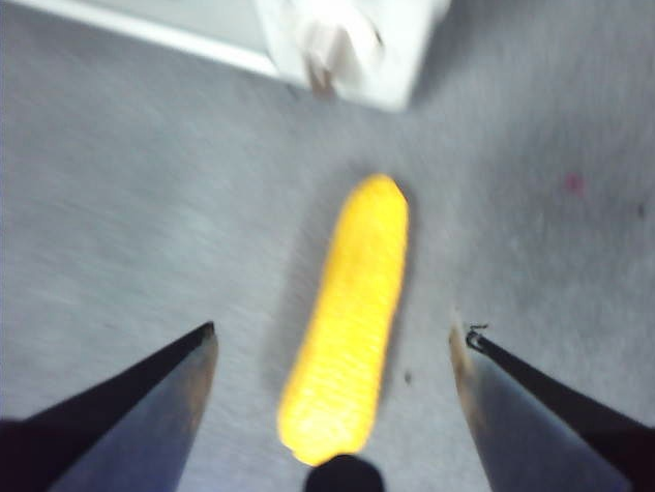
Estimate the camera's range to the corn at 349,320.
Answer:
20.6 cm
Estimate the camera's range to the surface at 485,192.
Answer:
24.7 cm
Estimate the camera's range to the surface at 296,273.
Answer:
24.5 cm
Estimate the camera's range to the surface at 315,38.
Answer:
16.2 cm
